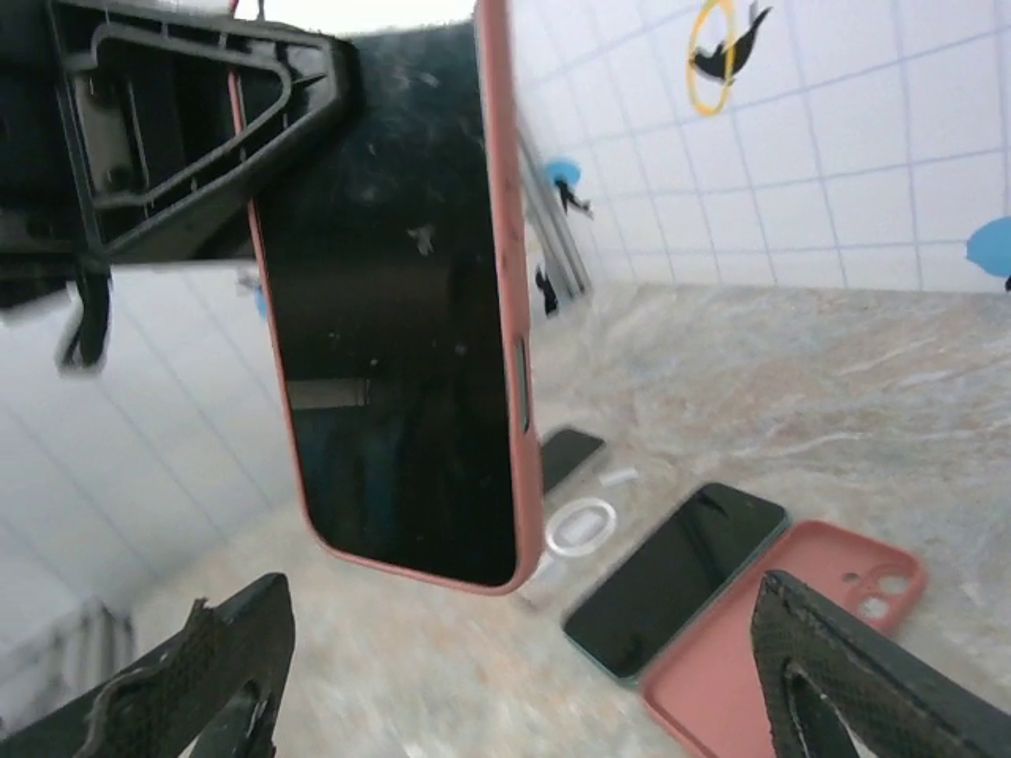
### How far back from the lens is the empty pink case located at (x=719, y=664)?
Roughly 31.5 cm from the viewpoint.

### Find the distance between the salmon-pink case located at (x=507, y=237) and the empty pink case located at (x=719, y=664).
27.9 cm or so.

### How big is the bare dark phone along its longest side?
I'd guess 14.4 cm.

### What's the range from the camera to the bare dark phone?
Roughly 37.1 cm from the viewpoint.

